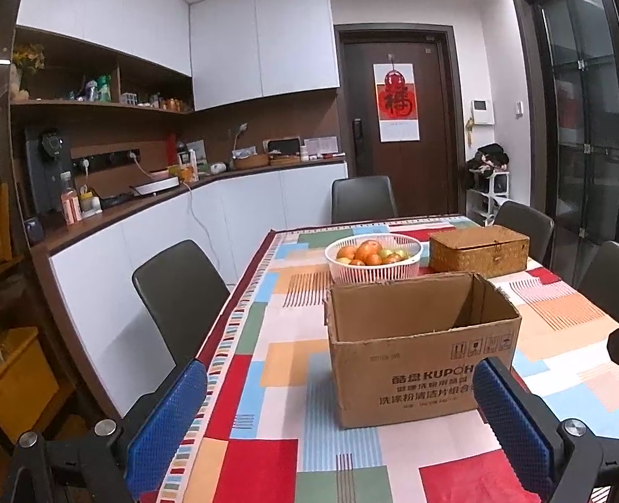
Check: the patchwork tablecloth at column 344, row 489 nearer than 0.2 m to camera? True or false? false
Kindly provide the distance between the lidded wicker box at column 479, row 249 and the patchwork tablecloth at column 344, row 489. 0.63 m
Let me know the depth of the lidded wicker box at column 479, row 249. 0.71 m
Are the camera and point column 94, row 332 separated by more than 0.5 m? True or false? true
